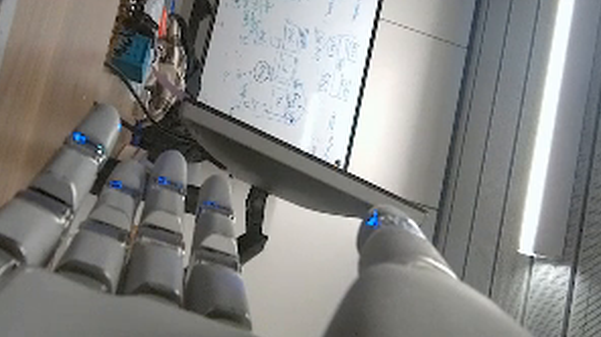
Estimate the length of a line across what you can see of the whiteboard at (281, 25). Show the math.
Physical size ~ 75.7 cm
Opposite edges: (217, 11), (370, 46)
Apparent size = sqrt((370 - 217)**2 + (46 - 11)**2) = 157 px
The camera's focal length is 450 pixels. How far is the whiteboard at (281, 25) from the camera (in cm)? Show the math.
Depth = focal length * physical size / apparent size = 450 * 75.7 / 157 = 217.0 cm
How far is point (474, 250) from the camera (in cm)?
213.8
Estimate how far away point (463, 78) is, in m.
2.55
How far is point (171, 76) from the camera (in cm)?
145.6
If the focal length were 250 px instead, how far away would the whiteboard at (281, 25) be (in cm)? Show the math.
Depth = focal length * physical size / apparent size = 250 * 75.7 / 157 = 120.5 cm
